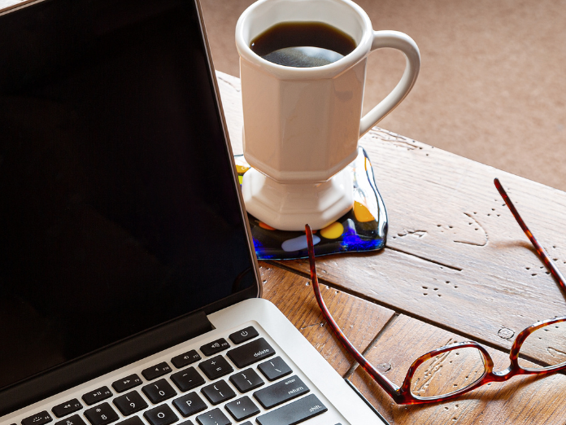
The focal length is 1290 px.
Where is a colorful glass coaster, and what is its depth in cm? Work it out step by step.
Pixel: (336, 232)
Endpoints: (253, 241), (385, 209)
Size in the image = √((385 - 253)² + (241 - 209)²) = 136 px
Physical size ≈ 9.3 cm
Depth = focal length × physical size / size in the image = 1290 × 9.3 / 136 = 88.2 cm
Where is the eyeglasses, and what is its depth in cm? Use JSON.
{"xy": [475, 357], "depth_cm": 80.2}
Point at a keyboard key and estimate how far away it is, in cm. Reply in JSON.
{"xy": [290, 414], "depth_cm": 73.9}
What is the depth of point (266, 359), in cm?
76.7
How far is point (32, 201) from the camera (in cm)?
74.1
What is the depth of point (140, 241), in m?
0.77
